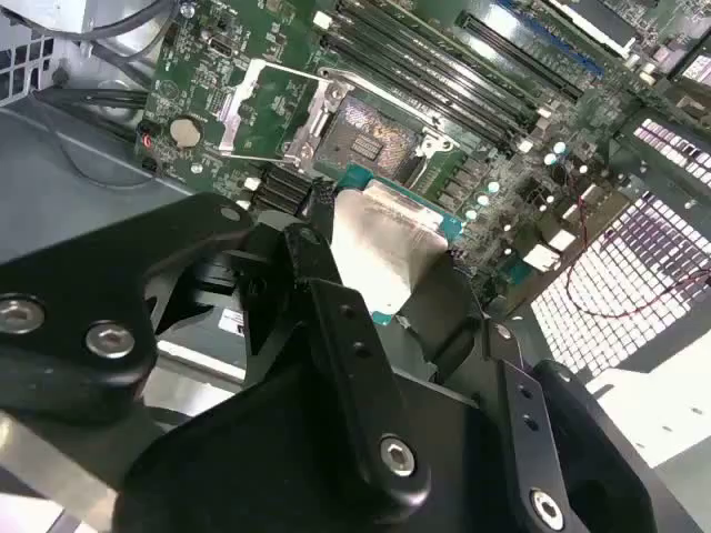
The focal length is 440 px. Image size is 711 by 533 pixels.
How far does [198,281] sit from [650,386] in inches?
9.13

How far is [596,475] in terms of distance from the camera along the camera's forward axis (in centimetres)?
9.2

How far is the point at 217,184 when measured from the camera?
1.066 feet

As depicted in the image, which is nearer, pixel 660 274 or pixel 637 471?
pixel 637 471

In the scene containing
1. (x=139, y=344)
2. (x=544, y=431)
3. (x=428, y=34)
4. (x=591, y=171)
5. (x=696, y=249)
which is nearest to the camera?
(x=139, y=344)

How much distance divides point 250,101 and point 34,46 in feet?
0.42

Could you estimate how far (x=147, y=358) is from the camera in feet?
0.20

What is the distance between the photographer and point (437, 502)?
0.07m

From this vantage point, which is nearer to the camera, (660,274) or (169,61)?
(660,274)

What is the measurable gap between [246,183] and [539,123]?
0.654 feet

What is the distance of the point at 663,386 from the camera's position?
0.22 metres

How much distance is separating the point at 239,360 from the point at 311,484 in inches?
7.02

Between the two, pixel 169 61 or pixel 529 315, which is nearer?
pixel 169 61

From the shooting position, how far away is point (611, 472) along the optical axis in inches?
3.51

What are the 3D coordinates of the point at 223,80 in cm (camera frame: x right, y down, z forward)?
(-8.3, -11.8, 28.1)

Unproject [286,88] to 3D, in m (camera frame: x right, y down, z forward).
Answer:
(-0.043, -0.114, 0.283)

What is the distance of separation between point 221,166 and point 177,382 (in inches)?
7.69

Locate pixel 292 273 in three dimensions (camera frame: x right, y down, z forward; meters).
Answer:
(-0.013, 0.002, 0.097)

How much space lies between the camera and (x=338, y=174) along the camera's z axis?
31.3cm

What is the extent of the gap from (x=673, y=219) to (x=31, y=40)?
38.8cm

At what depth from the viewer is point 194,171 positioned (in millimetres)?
316

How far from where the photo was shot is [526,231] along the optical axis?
1.093 feet

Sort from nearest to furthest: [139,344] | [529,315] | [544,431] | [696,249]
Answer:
[139,344] < [544,431] < [696,249] < [529,315]
